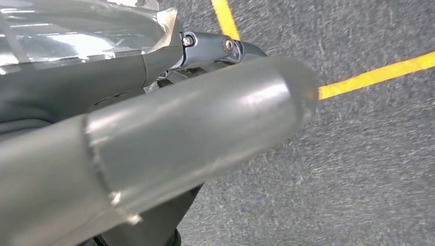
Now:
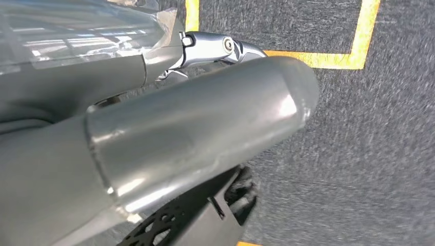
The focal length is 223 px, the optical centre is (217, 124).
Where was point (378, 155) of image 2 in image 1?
[339, 154]
